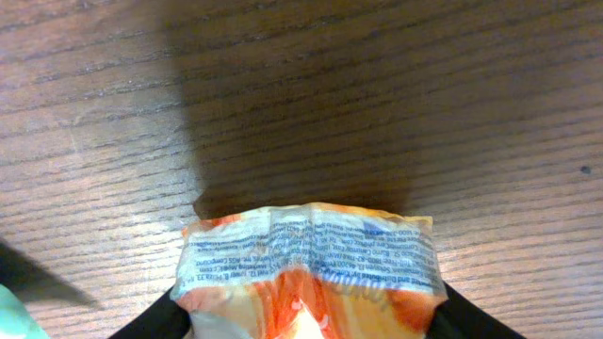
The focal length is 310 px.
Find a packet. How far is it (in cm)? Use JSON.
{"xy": [317, 269], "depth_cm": 6.6}
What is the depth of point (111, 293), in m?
0.105
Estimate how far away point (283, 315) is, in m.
0.067
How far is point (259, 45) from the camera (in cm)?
6.8
